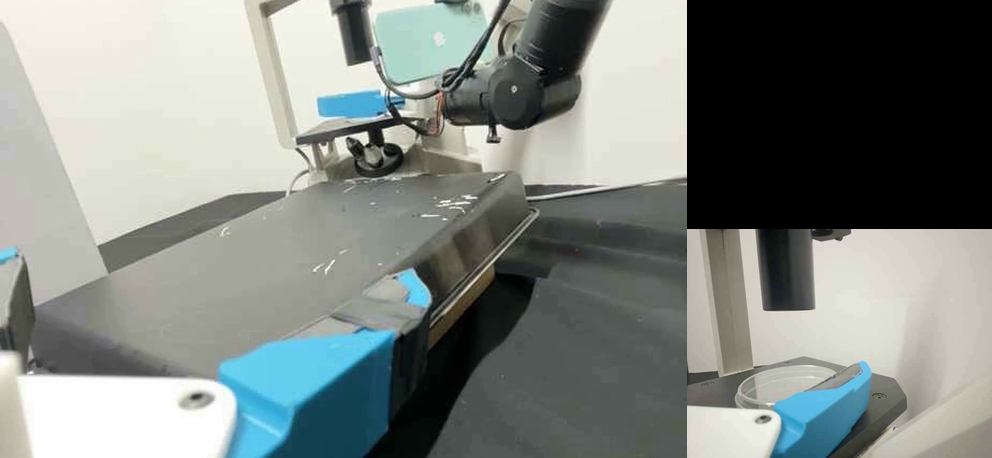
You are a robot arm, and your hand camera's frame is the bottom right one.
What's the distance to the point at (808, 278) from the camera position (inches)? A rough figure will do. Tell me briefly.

Measured from the camera, the point at (808, 278) is 7 in away.

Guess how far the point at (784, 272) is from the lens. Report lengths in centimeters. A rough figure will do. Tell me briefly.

The distance between the lens and the point at (784, 272) is 16 cm.

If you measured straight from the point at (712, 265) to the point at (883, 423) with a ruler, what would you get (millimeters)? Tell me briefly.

The distance from the point at (712, 265) to the point at (883, 423) is 245 mm.

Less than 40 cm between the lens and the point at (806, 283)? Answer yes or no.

Yes.

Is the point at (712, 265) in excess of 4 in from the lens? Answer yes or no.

Yes.

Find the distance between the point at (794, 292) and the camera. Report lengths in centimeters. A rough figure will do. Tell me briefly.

The distance from the camera to the point at (794, 292) is 16 cm.

